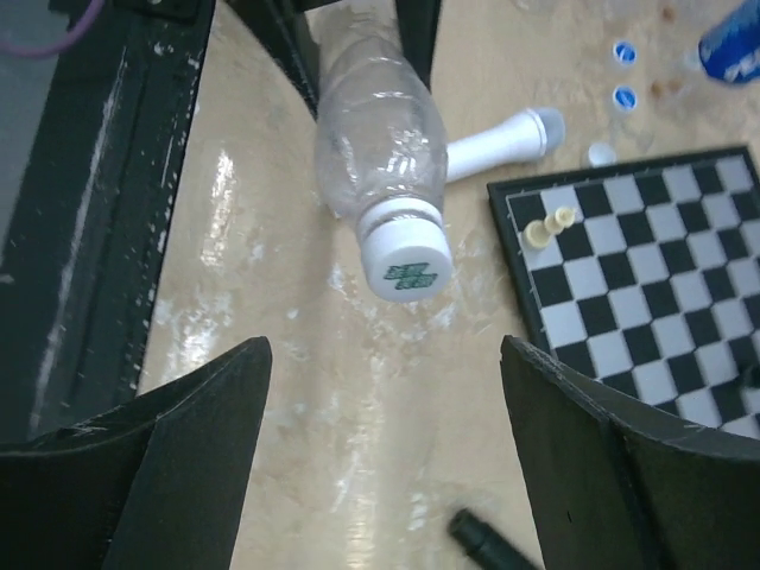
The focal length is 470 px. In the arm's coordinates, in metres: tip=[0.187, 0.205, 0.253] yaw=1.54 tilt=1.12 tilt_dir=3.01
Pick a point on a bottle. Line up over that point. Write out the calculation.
Bottle: at (381, 159)
Going straight down, the gripper lands at: (323, 382)
Error right in the image ≈ -0.001 m
Error up in the image ≈ 0.068 m
Image right, in the arm's axes = (cos(yaw), sin(yaw)) = (cos(1.54), sin(1.54)) = (0.031, 1.000)
Image up, in the arm's axes = (-sin(yaw), cos(yaw)) = (-1.000, 0.031)
Move = error right · image right + error up · image up = -0.001 · (0.031, 1.000) + 0.068 · (-1.000, 0.031) = (-0.068, 0.001) m
Goal = tip + move = (0.187, 0.205) + (-0.068, 0.001) = (0.119, 0.206) m
Length of the move = √((-0.068)² + 0.001²) = 0.068 m
Lined up before the move (within 0.02 m)? 0.068 ≥ 0.02, so no
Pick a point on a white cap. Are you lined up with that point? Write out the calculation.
White cap: at (407, 261)
Going straight down, the gripper lands at: (323, 382)
Error right in the image ≈ 0.005 m
Error up in the image ≈ 0.026 m
Image right, in the arm's axes = (cos(yaw), sin(yaw)) = (cos(1.54), sin(1.54)) = (0.031, 1.000)
Image up, in the arm's axes = (-sin(yaw), cos(yaw)) = (-1.000, 0.031)
Move = error right · image right + error up · image up = 0.005 · (0.031, 1.000) + 0.026 · (-1.000, 0.031) = (-0.026, 0.006) m
Goal = tip + move = (0.187, 0.205) + (-0.026, 0.006) = (0.161, 0.211) m
Length of the move = √((-0.026)² + 0.006²) = 0.027 m
Lined up (within 0.02 m)? 0.027 ≥ 0.02, so no
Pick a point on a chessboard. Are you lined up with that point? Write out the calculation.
Chessboard: at (639, 297)
Going straight down, the gripper lands at: (323, 382)
Error right in the image ≈ 0.287 m
Error up in the image ≈ 0.080 m
Image right, in the arm's axes = (cos(yaw), sin(yaw)) = (cos(1.54), sin(1.54)) = (0.031, 1.000)
Image up, in the arm's axes = (-sin(yaw), cos(yaw)) = (-1.000, 0.031)
Move = error right · image right + error up · image up = 0.287 · (0.031, 1.000) + 0.080 · (-1.000, 0.031) = (-0.071, 0.289) m
Goal = tip + move = (0.187, 0.205) + (-0.071, 0.289) = (0.116, 0.494) m
Length of the move = √((-0.071)² + 0.289²) = 0.298 m
Lined up (within 0.02 m)? 0.298 ≥ 0.02, so no
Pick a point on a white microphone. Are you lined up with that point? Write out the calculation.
White microphone: at (529, 135)
Going straight down, the gripper lands at: (323, 382)
Error right in the image ≈ 0.171 m
Error up in the image ≈ 0.218 m
Image right, in the arm's axes = (cos(yaw), sin(yaw)) = (cos(1.54), sin(1.54)) = (0.031, 1.000)
Image up, in the arm's axes = (-sin(yaw), cos(yaw)) = (-1.000, 0.031)
Move = error right · image right + error up · image up = 0.171 · (0.031, 1.000) + 0.218 · (-1.000, 0.031) = (-0.213, 0.178) m
Goal = tip + move = (0.187, 0.205) + (-0.213, 0.178) = (-0.026, 0.383) m
Length of the move = √((-0.213)² + 0.178²) = 0.278 m
Lined up (within 0.02 m)? 0.278 ≥ 0.02, so no
